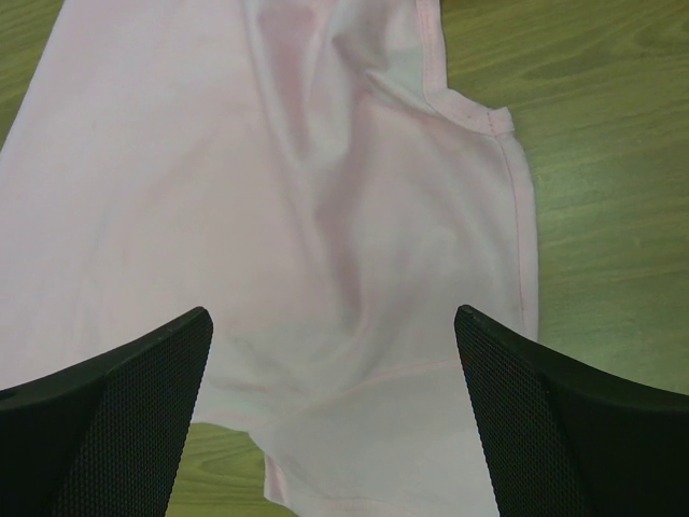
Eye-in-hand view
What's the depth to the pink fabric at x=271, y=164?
274 mm
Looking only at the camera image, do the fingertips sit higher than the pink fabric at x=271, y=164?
no
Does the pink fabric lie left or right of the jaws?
left
